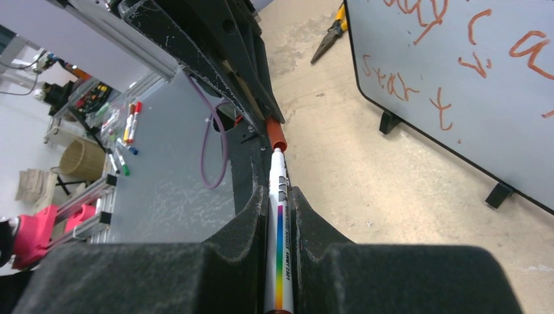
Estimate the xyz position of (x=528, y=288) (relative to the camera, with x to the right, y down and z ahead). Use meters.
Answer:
(0.027, 0.014, 0.030)

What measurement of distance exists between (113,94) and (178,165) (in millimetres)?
723

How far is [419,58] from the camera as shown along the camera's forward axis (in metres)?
0.27

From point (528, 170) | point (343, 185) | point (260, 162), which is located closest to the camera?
point (528, 170)

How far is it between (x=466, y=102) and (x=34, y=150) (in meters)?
3.03

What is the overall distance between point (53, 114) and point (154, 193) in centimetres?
122.6

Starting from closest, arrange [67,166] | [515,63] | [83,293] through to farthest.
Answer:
[83,293] → [515,63] → [67,166]

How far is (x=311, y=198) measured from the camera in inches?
16.44

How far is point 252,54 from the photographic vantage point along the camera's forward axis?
0.690 feet

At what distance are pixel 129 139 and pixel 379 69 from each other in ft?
2.31

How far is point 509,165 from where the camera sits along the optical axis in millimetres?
261

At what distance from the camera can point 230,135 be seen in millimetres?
565

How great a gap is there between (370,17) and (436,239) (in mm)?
250

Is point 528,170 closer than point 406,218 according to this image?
Yes

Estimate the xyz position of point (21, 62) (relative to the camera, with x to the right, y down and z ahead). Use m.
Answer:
(-1.007, -0.379, 1.083)

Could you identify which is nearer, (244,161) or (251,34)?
(251,34)

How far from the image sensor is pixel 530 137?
22.4cm

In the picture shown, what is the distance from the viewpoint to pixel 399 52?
29.1 centimetres

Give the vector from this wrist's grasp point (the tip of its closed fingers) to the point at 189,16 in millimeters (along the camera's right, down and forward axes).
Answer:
(-56, -116, 26)

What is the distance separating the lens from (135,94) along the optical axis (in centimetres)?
89.6

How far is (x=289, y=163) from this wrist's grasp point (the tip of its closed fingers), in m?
0.32

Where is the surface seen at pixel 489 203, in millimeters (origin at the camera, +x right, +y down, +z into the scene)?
(213, 43, 288)

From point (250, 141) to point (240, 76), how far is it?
326mm

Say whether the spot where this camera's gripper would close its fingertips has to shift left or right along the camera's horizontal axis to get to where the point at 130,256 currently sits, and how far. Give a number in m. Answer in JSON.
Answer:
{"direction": "left", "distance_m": 0.016}

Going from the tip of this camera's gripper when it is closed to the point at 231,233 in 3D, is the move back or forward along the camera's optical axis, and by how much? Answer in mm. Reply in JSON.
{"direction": "back", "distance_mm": 52}

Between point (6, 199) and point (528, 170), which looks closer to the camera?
point (528, 170)

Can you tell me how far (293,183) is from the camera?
0.45 m
